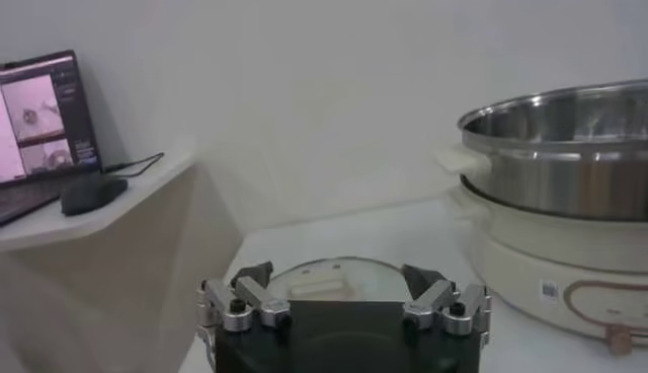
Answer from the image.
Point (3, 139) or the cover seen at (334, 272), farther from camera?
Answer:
point (3, 139)
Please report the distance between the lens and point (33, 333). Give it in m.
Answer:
0.909 metres
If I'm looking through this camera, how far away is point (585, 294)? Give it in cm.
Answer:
32.8 centimetres
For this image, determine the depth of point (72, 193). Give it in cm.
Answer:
46.7 centimetres
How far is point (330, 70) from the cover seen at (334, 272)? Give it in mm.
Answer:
412 millimetres
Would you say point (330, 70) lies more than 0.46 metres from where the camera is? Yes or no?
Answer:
yes
